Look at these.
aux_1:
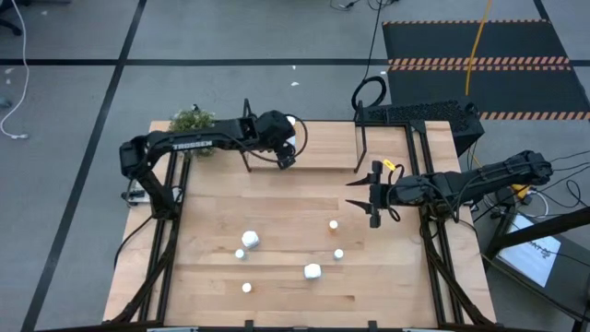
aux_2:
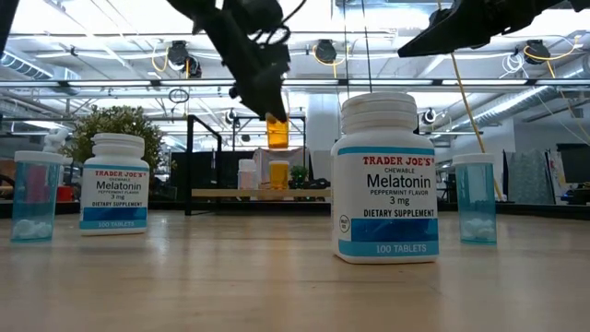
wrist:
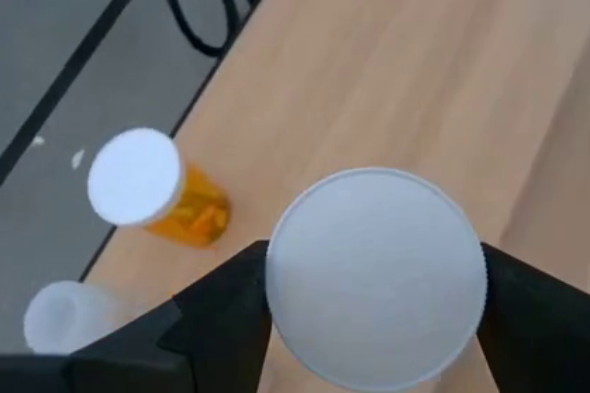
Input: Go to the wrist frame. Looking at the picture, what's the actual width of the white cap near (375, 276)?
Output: Around 4.3cm, I'd say.
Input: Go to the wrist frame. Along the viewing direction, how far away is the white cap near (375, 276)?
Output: It's 8.8cm away.
